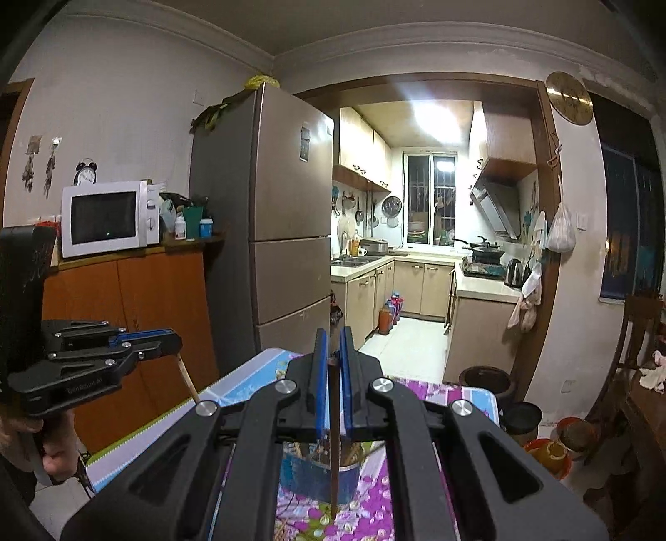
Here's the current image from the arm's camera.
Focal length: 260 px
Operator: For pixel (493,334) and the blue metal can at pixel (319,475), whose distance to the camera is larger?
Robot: Pixel (493,334)
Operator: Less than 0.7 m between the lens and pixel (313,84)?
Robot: No
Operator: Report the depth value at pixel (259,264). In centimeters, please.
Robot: Around 98.9 cm
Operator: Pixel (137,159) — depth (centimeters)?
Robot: Around 89.1 cm
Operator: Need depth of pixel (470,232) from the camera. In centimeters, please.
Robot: Around 305.2 cm
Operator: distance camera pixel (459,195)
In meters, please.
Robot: Around 3.119 m
